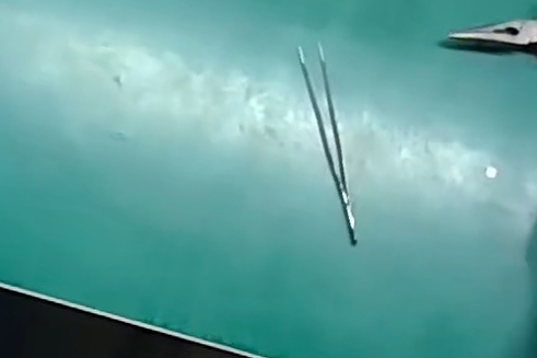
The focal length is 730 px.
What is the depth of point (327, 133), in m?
0.48
